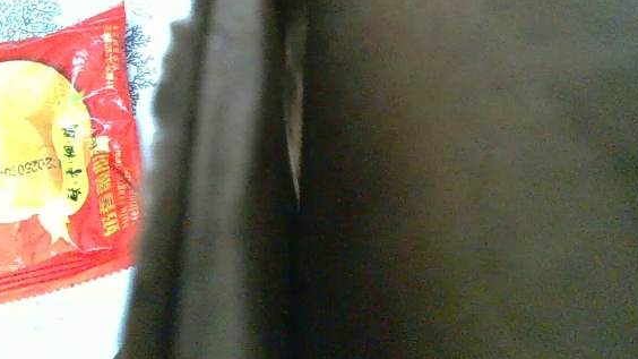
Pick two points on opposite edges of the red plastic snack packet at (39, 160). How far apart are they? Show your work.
Physical span ~ 9.6 cm
Endpoints: (39, 39), (39, 293)
Span in pixels = 293 - 39 = 254 px
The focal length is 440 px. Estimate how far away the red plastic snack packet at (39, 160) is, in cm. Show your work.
Distance from the camera = focal length * physical span / span in pixels = 440 * 9.6 / 254 = 16.6 cm
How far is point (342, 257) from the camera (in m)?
0.157
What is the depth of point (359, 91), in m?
0.172
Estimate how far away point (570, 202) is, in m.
0.155
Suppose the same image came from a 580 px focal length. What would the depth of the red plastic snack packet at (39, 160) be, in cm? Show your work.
Distance from the camera = focal length * physical span / span in pixels = 580 * 9.6 / 254 = 21.9 cm
